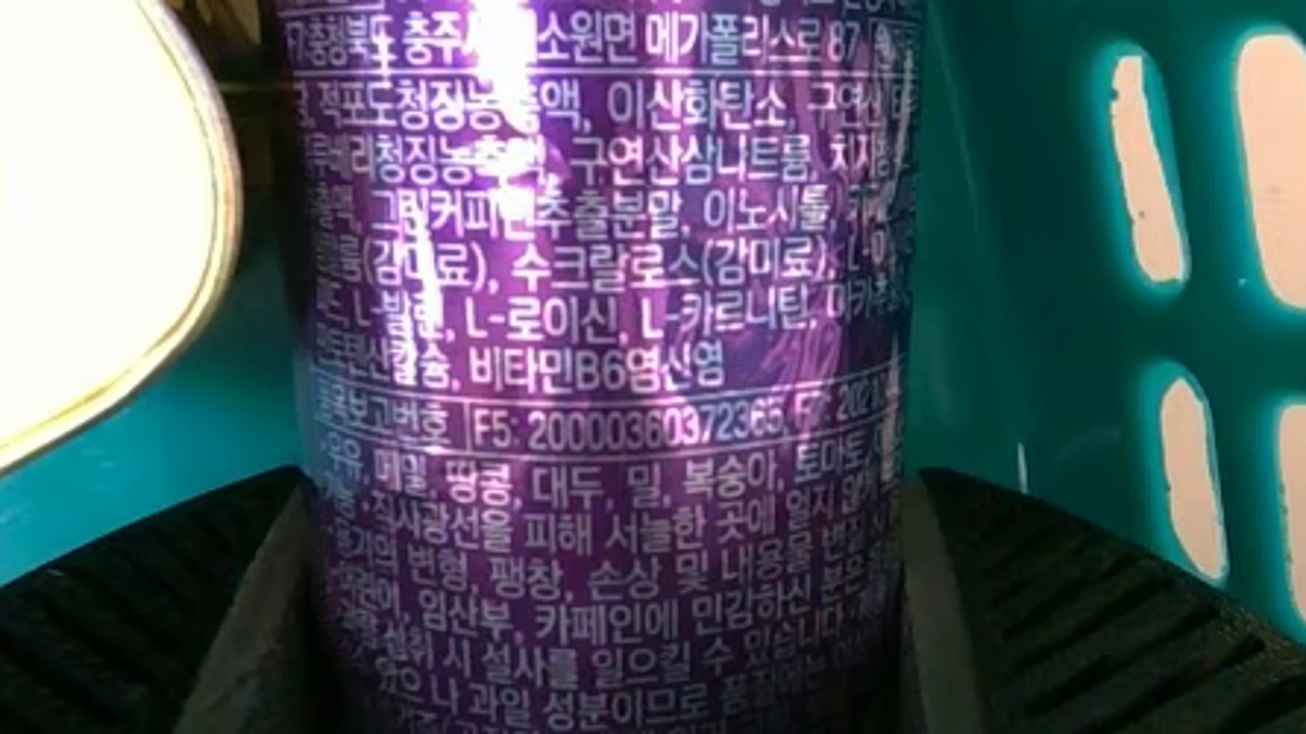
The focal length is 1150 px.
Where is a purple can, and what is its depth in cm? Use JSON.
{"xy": [603, 242], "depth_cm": 8.5}
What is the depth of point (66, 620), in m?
0.095
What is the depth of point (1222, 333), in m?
0.113
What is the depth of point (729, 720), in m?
0.095
